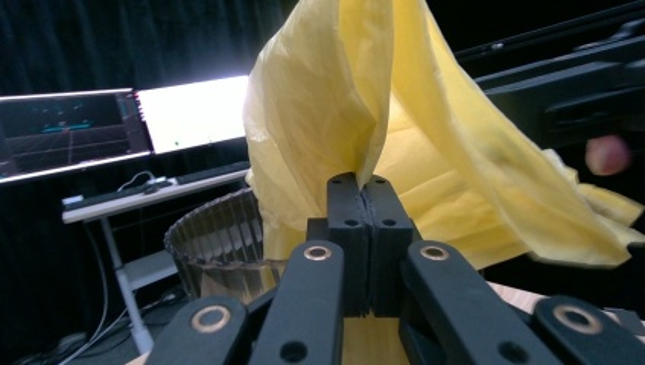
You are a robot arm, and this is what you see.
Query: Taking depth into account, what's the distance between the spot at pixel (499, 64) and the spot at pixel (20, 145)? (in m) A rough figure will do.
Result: 1.9
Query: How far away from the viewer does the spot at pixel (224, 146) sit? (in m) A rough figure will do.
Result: 2.1
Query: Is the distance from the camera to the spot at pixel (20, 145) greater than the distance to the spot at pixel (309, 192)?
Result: Yes.
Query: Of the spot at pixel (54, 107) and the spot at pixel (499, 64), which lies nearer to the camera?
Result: spot at pixel (499, 64)
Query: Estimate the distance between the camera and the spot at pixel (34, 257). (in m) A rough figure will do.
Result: 1.6
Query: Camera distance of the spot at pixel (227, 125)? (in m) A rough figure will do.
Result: 1.8
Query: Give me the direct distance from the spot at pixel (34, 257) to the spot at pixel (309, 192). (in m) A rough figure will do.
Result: 2.0
